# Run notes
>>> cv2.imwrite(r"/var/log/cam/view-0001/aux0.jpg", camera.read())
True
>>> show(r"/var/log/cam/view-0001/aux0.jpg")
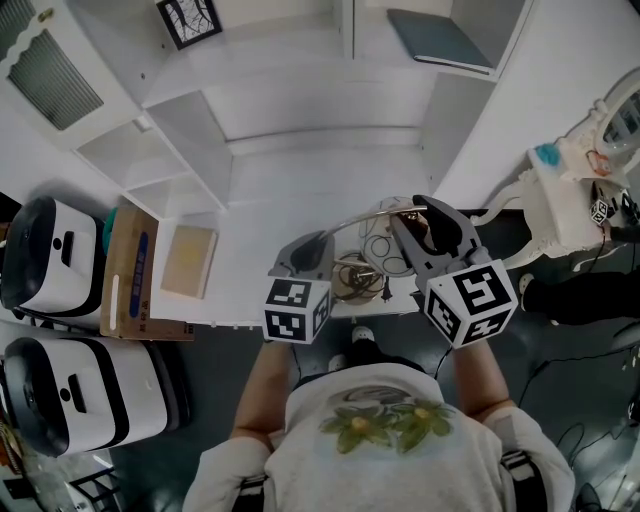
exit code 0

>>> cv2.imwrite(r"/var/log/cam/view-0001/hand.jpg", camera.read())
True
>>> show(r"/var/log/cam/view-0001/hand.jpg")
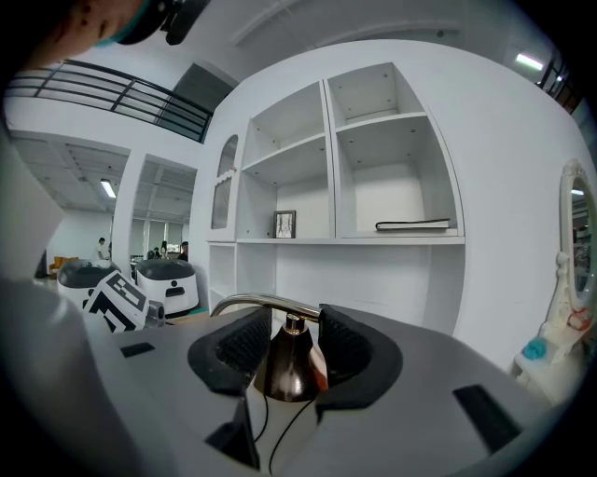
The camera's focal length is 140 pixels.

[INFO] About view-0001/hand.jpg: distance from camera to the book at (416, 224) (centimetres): 22.1
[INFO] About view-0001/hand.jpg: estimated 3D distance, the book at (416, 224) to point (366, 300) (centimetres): 38.6
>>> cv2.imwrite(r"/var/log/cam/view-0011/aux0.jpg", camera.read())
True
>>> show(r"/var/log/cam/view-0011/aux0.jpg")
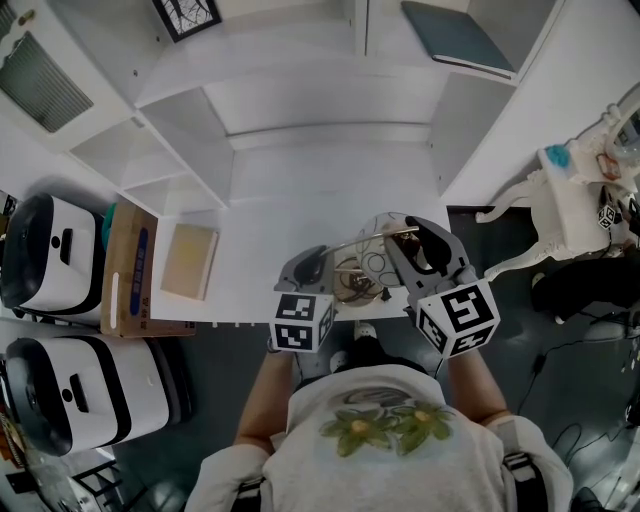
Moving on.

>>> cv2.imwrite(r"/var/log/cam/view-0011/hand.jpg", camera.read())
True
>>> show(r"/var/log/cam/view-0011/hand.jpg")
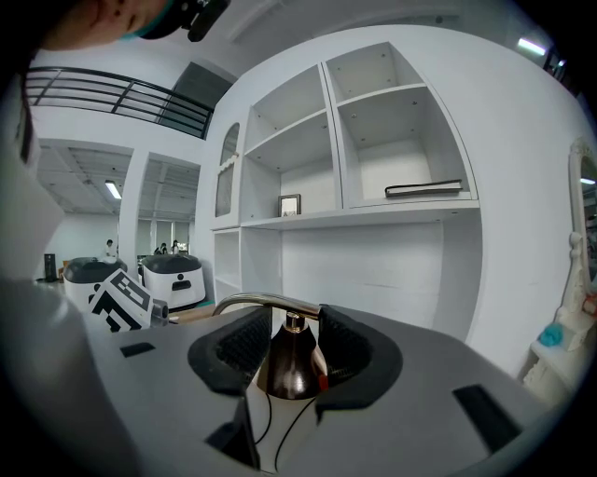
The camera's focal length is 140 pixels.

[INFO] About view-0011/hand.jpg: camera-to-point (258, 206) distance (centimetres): 61.4
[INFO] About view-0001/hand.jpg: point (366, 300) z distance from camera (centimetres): 49.0
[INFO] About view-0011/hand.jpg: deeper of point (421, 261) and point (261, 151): point (261, 151)
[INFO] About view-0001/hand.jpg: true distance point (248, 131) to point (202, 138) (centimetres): 227.3
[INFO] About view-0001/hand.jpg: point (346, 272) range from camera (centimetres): 54.5
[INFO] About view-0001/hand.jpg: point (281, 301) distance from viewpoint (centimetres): 10.1
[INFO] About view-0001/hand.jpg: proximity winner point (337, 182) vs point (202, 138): point (337, 182)
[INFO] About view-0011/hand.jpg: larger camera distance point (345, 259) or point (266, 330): point (345, 259)
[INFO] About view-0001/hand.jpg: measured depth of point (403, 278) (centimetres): 42.5
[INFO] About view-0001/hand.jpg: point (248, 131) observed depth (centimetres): 58.1
